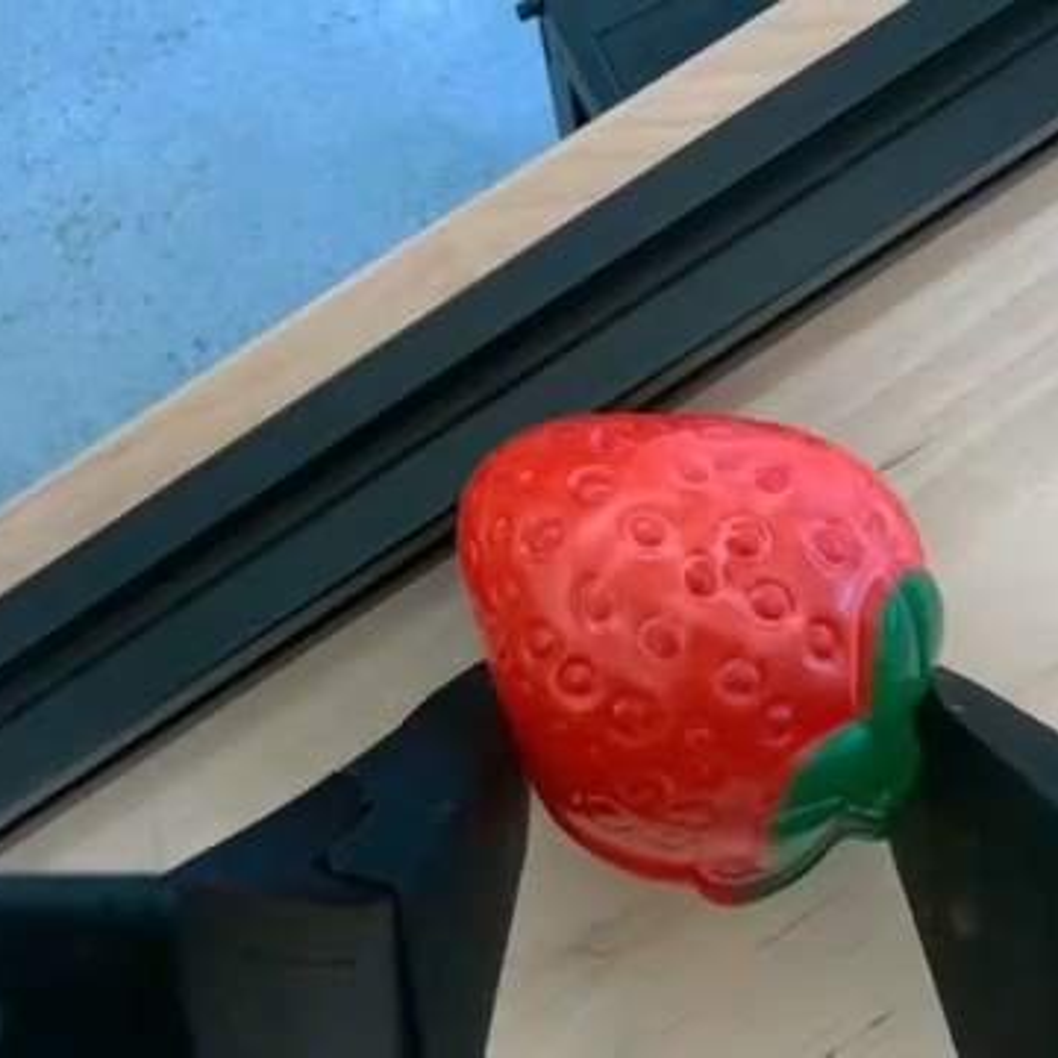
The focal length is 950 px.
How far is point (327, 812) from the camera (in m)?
0.068
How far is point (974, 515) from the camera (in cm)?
12.2
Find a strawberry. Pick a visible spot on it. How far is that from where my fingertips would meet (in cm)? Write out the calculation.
Where the fingertips would meet: at (688, 705), depth ~ 11.0 cm
Strawberry: at (695, 653), depth ~ 7.8 cm
Forward = object depth - fingertip depth = 7.8 - 11.0 = -3.2 cm
Right of the fingertips ~ -0.2 cm
Down from the fingertips ~ -1.0 cm
Total distance = sqrt(forward**2 + right**2 + down**2) = sqrt((-3.2)**2 + (-0.2)**2 + (-1.0)**2) = 3.4 cm
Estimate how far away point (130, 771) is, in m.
0.119
